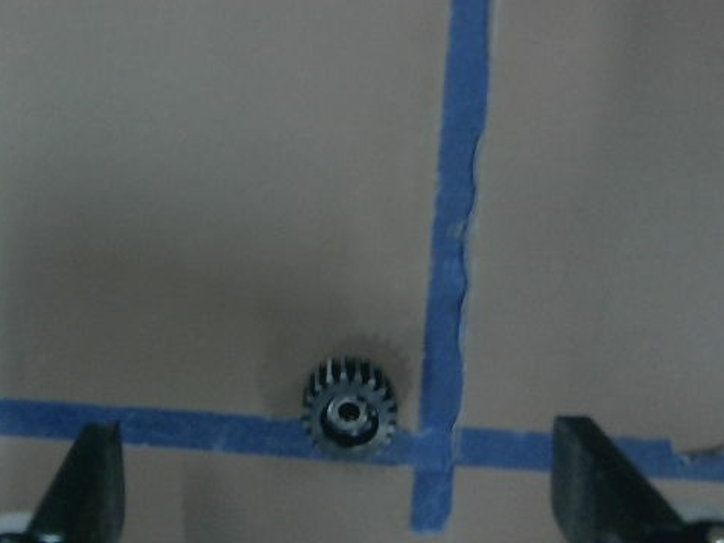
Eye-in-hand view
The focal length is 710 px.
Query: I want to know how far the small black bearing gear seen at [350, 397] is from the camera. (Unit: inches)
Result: approximately 6.5 in
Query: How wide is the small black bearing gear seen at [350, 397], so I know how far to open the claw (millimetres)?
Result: approximately 21 mm
